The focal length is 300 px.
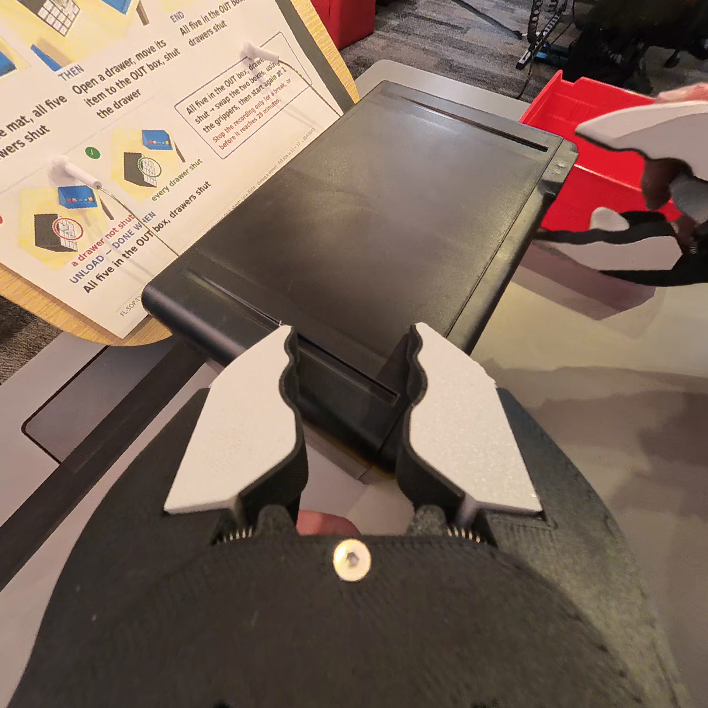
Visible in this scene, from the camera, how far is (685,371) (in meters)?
0.370

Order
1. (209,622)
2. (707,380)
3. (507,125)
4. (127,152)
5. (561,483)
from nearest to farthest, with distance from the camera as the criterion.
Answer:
(209,622)
(561,483)
(127,152)
(507,125)
(707,380)

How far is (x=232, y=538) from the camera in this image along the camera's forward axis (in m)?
0.064

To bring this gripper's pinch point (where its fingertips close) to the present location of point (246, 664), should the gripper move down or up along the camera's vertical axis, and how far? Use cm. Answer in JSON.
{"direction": "down", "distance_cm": 5.1}

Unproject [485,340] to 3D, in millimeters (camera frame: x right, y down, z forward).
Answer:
(170, -18, 386)

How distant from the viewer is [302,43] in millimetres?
262

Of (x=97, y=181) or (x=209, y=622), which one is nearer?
(x=209, y=622)

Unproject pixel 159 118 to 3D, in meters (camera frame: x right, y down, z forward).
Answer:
(-0.130, -0.157, 0.198)

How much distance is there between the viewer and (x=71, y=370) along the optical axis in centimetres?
36.2

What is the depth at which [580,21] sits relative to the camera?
2183 millimetres

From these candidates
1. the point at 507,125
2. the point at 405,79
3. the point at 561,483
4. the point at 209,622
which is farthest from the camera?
the point at 405,79

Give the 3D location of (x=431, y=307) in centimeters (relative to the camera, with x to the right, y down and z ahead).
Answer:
(3.9, -2.3, 15.0)

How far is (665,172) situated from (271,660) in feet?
1.072

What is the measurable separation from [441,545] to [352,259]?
14.1 centimetres

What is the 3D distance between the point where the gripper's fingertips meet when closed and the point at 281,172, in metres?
0.127

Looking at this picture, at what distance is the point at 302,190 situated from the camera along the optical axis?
0.185 meters

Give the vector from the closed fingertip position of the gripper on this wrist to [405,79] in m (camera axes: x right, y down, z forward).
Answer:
(0.111, -0.580, 0.497)

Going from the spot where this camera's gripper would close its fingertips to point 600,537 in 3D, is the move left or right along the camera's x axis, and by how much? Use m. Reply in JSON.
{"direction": "right", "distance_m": 0.046}

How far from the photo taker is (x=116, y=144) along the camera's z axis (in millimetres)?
185

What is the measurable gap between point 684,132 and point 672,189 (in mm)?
64

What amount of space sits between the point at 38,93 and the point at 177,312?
148 millimetres

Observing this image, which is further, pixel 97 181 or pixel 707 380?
pixel 707 380

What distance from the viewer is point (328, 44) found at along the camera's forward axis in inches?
11.04

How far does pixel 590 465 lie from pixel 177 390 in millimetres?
475

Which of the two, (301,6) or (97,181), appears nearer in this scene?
(97,181)

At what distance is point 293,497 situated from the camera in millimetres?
75

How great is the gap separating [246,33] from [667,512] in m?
0.583
